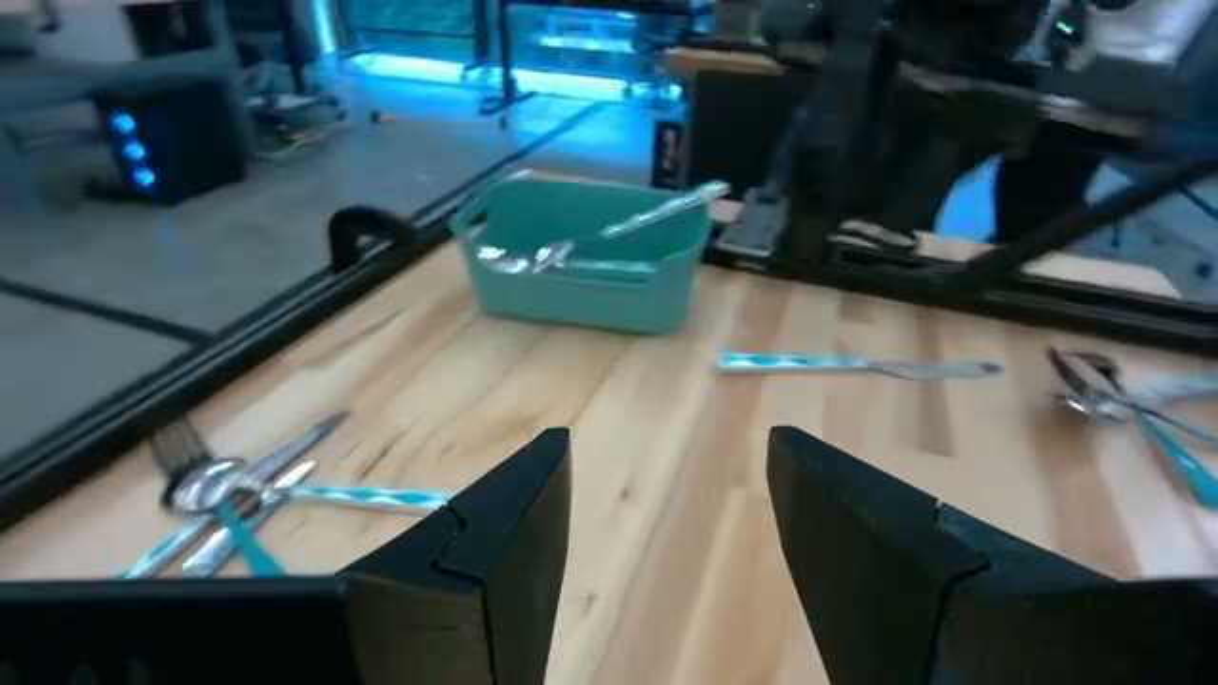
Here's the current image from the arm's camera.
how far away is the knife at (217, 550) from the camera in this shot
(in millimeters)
318mm
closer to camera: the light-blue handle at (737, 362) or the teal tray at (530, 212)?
the light-blue handle
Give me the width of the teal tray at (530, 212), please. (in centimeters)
19.3cm
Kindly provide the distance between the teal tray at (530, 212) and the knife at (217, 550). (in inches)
14.7in
